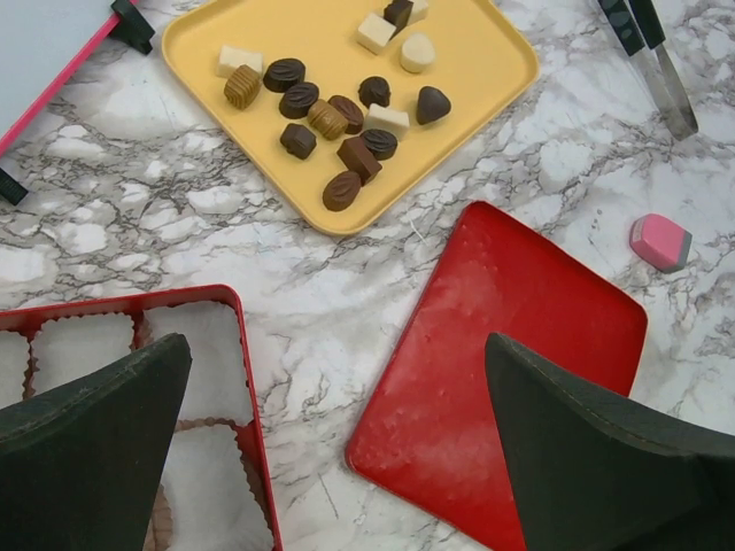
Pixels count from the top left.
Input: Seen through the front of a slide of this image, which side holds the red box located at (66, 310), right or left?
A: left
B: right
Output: A
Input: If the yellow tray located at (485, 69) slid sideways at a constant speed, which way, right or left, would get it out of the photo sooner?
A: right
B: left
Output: A
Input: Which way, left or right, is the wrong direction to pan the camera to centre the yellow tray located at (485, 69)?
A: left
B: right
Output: A
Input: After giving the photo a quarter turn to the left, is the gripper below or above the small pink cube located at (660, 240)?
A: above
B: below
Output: B
